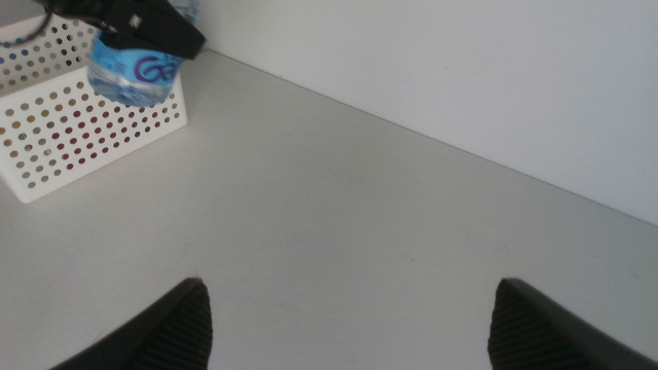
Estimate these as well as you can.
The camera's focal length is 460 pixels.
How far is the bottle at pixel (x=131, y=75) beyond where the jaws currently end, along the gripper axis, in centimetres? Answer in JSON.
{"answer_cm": 25.0}
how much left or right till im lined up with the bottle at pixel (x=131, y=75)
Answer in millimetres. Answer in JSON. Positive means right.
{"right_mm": -154}
